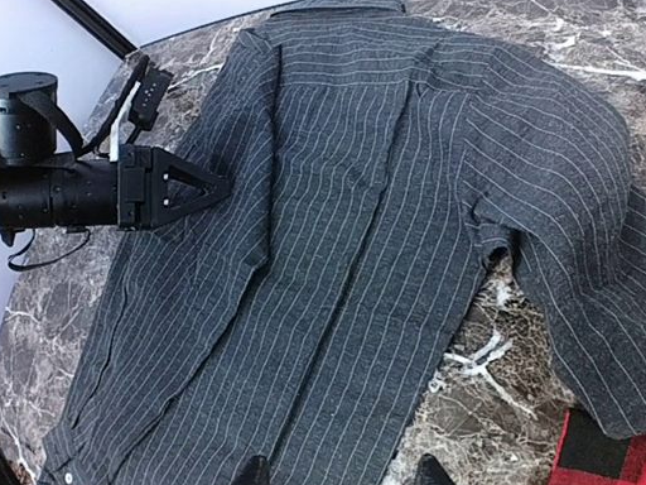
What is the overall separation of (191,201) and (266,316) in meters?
0.12

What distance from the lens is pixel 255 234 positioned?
345mm

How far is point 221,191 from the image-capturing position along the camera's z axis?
1.208 ft

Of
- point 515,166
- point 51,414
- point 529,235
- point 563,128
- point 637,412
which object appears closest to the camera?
point 637,412

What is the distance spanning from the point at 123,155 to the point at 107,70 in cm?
58.6

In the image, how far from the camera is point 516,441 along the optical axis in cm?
21.2

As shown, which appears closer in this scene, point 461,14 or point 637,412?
point 637,412

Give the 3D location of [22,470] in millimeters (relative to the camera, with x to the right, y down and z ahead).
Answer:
(-401, 294, 420)

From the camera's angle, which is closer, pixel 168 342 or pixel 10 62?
pixel 168 342

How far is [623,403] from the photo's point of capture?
0.15 meters

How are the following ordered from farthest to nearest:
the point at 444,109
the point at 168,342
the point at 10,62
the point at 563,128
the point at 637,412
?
the point at 10,62
the point at 168,342
the point at 444,109
the point at 563,128
the point at 637,412

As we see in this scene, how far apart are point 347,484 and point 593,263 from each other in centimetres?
19.6

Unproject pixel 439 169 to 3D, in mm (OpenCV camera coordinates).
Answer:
(82, -52, 296)

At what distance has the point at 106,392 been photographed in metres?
0.37

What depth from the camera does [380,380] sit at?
0.26 metres

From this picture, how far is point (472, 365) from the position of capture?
0.796 feet

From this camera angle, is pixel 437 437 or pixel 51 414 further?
pixel 51 414

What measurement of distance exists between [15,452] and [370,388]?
0.52 m

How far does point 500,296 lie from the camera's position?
0.822 ft

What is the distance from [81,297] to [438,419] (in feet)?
1.42

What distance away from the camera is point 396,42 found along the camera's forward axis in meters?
0.36

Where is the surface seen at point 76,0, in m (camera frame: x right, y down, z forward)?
(-0.460, -0.448, 0.628)

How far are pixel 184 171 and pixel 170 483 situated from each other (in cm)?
25.6
